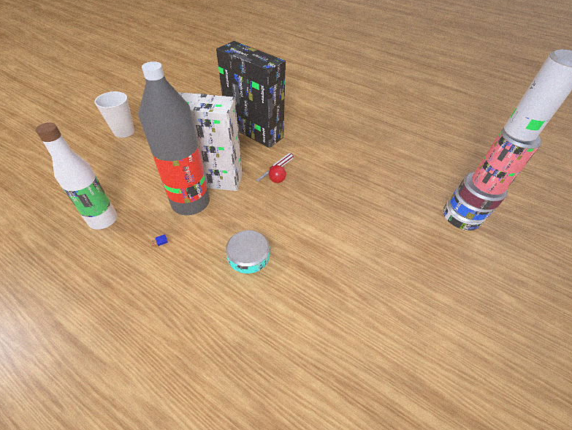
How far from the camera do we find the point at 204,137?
664mm

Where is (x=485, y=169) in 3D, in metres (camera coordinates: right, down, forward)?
(0.379, -0.088, 0.620)

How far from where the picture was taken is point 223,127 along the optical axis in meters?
0.641

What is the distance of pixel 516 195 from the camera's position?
31.27 inches

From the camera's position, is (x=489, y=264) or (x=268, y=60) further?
(x=268, y=60)

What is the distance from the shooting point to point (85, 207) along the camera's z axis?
0.638m

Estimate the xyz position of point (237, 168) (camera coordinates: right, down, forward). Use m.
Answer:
(-0.112, -0.107, 0.752)

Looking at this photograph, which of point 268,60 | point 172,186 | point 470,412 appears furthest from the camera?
point 268,60

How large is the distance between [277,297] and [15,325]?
445 mm

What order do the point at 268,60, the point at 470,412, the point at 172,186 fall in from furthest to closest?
1. the point at 268,60
2. the point at 172,186
3. the point at 470,412

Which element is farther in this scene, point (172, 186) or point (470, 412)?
point (172, 186)

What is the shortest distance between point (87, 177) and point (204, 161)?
22.2 cm

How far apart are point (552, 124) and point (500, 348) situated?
2.659 ft

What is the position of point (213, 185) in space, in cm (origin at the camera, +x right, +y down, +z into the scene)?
(-17.1, -7.0, 76.8)

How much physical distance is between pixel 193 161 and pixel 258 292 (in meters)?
0.279

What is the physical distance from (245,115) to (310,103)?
10.53 inches

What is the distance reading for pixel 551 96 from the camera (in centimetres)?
49.0

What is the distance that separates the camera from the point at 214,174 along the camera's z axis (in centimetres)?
74.1

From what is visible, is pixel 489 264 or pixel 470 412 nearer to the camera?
pixel 470 412

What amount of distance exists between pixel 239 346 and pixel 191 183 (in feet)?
1.066

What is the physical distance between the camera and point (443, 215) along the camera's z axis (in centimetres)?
74.0

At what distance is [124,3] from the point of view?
1.546 m

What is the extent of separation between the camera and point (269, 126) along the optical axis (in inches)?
32.66
